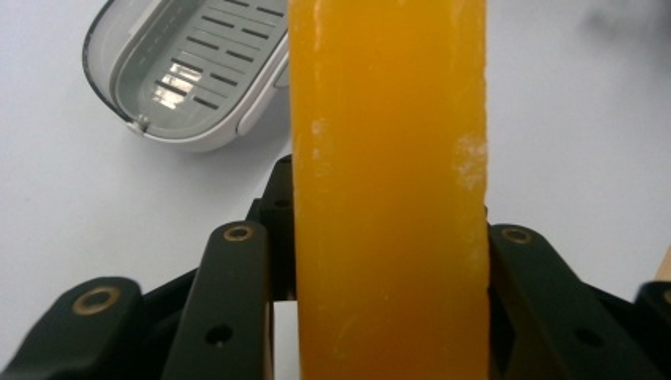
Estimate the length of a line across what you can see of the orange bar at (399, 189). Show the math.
Real span ≈ 3.9 cm
Endpoints: (295, 191), (485, 188)
Span in the image = √((485 − 295)² + (191 − 188)²) = 190 px
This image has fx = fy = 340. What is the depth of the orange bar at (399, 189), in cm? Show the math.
Depth = focal length × real span / span in the image = 340 × 3.9 / 190 = 7.0 cm
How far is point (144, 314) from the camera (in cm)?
6.3
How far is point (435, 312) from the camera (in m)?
0.069
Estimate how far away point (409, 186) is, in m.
0.068
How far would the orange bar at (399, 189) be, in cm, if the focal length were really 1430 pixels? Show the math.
Depth = focal length × real span / span in the image = 1430 × 3.9 / 190 = 29.4 cm
